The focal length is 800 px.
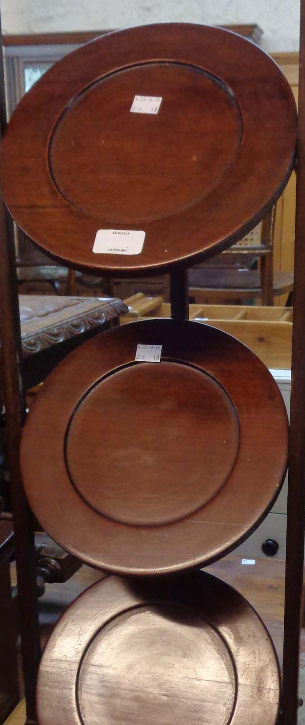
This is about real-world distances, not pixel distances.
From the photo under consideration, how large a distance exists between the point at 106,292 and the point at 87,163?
3210mm

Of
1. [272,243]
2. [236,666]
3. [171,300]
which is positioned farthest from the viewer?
[272,243]

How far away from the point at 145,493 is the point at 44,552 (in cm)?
77

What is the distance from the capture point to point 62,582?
66.2 inches

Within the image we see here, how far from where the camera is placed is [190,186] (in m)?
0.88

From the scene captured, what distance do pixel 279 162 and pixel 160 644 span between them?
2.12ft

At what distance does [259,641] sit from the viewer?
1024 millimetres

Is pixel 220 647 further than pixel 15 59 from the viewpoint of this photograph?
No

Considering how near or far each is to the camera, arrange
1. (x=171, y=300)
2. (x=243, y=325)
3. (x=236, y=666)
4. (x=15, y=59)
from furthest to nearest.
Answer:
1. (x=15, y=59)
2. (x=243, y=325)
3. (x=171, y=300)
4. (x=236, y=666)

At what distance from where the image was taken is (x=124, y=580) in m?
1.14

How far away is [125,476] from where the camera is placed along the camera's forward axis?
95 cm

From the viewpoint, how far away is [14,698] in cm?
146

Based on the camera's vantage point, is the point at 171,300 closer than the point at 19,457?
No

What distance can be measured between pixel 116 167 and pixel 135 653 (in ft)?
2.08

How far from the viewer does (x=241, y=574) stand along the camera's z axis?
5.83 ft

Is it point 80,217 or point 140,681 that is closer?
point 80,217

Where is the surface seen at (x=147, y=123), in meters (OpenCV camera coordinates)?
(-0.01, -0.28, 0.94)

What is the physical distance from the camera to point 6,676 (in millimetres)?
1426

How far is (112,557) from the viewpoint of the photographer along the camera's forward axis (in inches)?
33.7

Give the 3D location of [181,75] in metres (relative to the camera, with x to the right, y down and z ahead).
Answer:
(0.03, -0.33, 0.94)

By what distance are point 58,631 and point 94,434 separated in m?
0.31

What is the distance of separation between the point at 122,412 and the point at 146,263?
0.26 metres

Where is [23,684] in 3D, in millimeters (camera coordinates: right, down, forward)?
(-277, 692, 1672)
